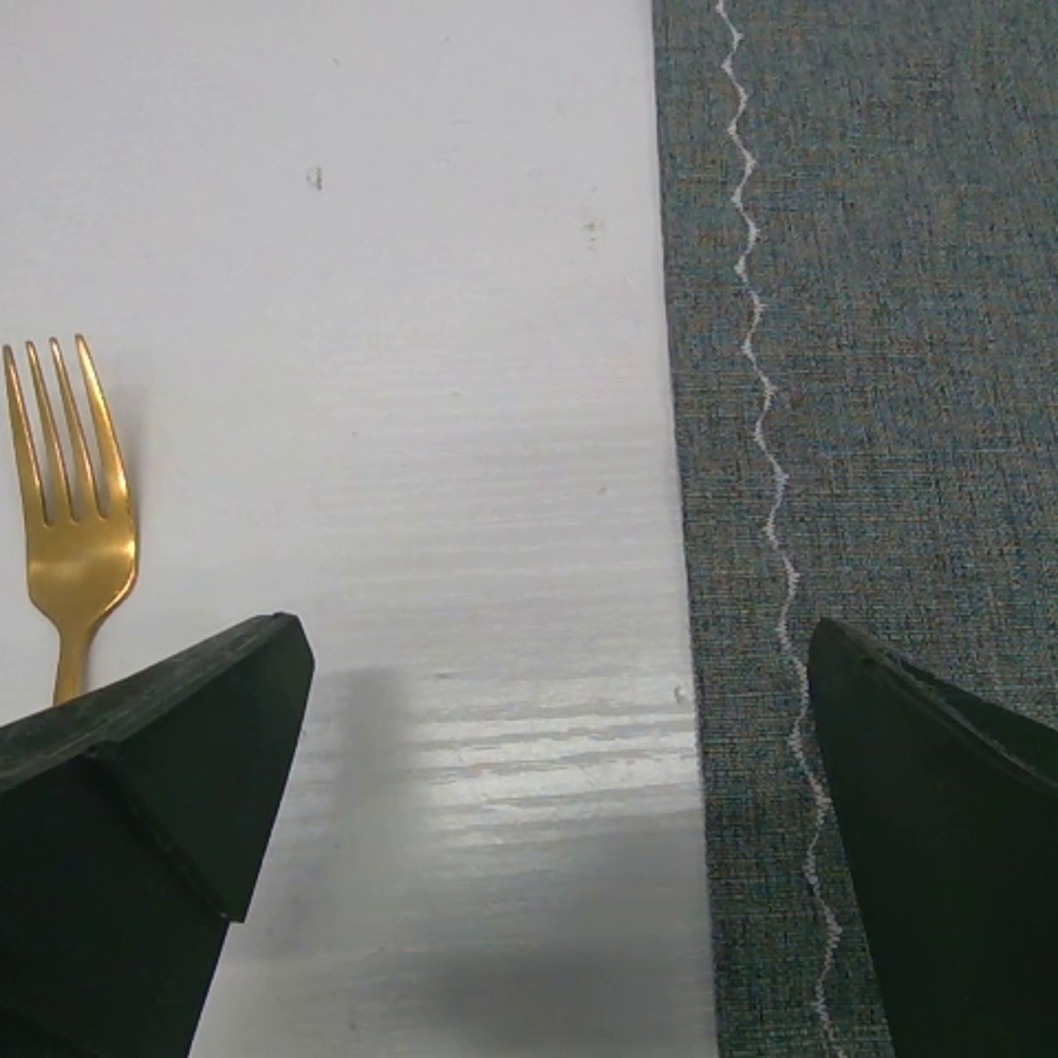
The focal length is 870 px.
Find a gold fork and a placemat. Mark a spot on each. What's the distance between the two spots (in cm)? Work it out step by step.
Gold fork: at (82, 541), depth ~ 19.6 cm
Placemat: at (970, 241), depth ~ 21.6 cm
Offset across the image ~ 22.6 cm
Depth offset = 21.6 - 19.6 = 2.0 cm
Straight-line distance = sqrt(offset across the image**2 + depth offset**2) = sqrt(22.6**2 + 2.0**2) = 22.7 cm
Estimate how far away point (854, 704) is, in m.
0.126
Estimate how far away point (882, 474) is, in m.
0.197
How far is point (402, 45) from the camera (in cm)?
24.9
